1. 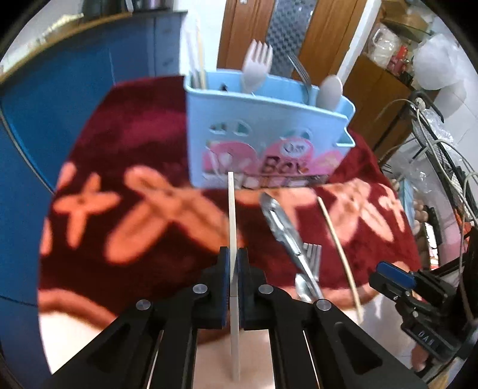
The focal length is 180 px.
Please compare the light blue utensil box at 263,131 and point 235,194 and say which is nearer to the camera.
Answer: the light blue utensil box at 263,131
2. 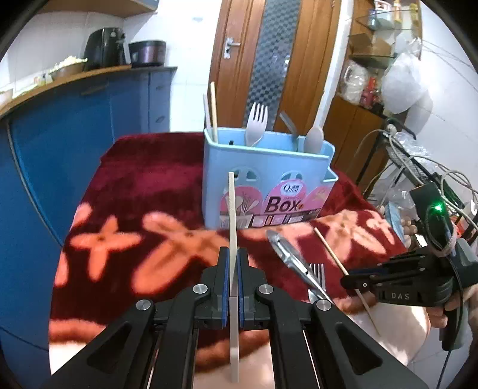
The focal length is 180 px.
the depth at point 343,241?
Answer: 24.3 cm
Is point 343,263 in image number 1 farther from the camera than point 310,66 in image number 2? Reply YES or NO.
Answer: NO
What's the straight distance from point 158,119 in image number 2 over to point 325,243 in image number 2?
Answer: 127.6 cm
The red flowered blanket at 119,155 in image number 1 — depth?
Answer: 21.1 cm
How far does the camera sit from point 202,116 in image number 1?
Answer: 12.9 cm
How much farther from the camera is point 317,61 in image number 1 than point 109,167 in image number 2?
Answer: 62.3 cm
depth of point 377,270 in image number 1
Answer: 14.3 cm
